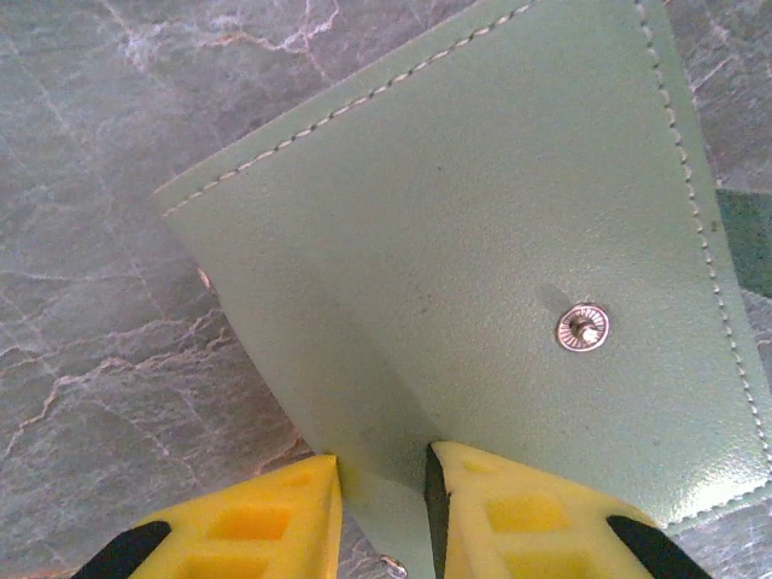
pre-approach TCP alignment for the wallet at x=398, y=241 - 2 mm right, 47 mm up
